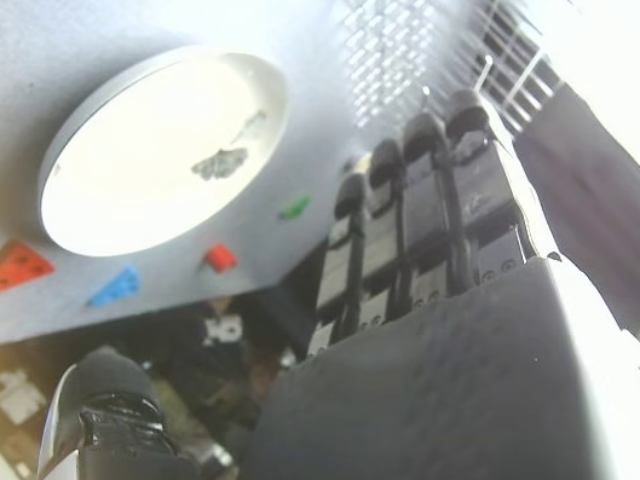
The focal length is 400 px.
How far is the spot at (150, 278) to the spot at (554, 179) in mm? Approx. 830 millimetres
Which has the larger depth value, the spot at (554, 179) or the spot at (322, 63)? The spot at (554, 179)
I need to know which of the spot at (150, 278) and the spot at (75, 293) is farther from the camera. The spot at (150, 278)
